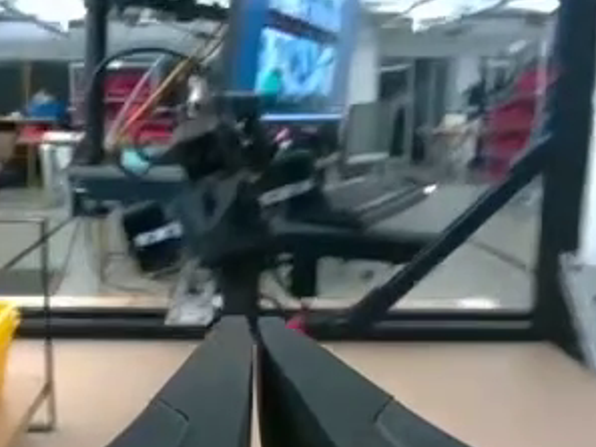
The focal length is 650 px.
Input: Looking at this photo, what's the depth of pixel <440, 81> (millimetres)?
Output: 3543
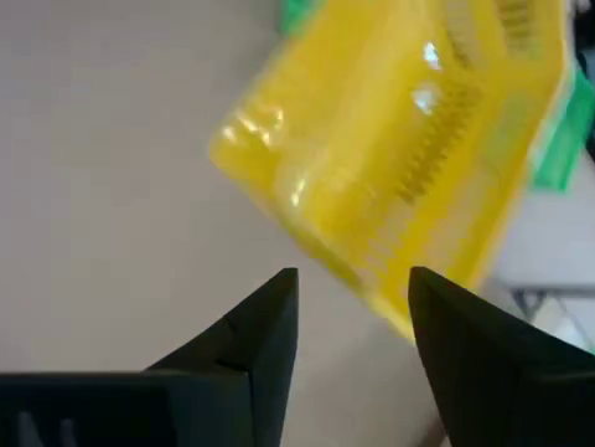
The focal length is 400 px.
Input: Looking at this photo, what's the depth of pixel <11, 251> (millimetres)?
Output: 284
